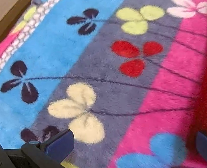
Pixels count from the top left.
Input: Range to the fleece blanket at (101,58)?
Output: 23.5cm
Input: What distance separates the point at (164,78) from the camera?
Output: 20.9cm
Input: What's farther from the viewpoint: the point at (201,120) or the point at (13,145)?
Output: The point at (13,145)
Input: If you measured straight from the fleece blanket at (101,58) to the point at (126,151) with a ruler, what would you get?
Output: 11.7cm
